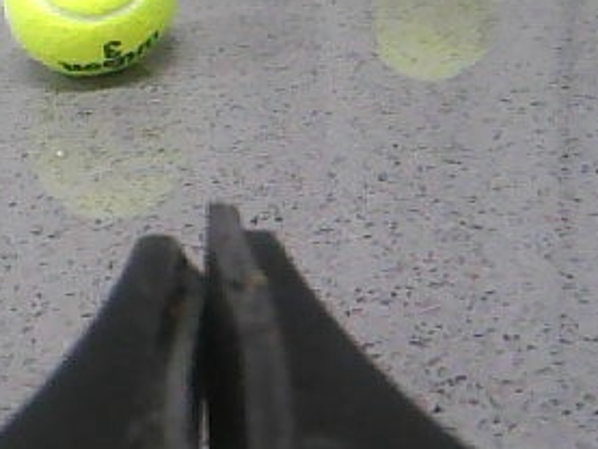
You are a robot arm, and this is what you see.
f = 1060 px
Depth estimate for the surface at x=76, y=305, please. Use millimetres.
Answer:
286 mm
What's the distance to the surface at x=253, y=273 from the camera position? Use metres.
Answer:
0.108 m
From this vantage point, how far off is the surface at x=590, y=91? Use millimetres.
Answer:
376 mm
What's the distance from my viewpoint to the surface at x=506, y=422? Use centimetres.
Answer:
23.9 cm
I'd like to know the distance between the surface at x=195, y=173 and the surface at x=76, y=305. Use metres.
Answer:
0.076 m
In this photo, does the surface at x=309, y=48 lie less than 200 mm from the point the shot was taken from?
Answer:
nope
